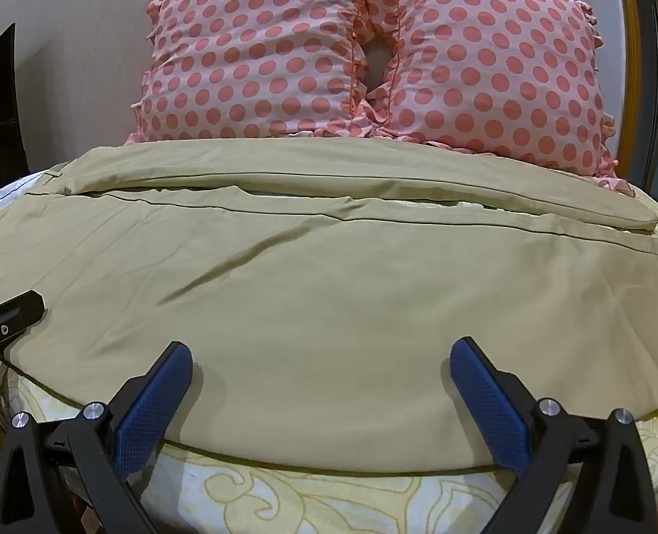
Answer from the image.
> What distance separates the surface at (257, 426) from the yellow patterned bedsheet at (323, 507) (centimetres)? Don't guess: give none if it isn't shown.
3.5 centimetres.
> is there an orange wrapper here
No.
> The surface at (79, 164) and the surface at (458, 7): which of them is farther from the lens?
The surface at (79, 164).
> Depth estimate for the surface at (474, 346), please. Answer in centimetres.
9.8 centimetres.
